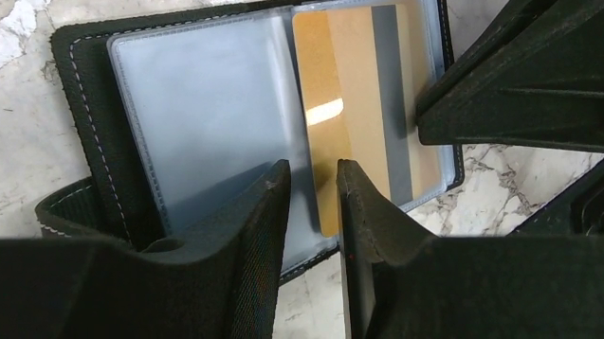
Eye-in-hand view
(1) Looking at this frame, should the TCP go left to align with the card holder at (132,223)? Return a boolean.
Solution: True
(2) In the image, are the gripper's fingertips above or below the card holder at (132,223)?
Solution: Above.
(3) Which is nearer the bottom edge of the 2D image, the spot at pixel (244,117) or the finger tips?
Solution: The finger tips.
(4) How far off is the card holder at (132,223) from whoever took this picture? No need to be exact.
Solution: 0.12m.
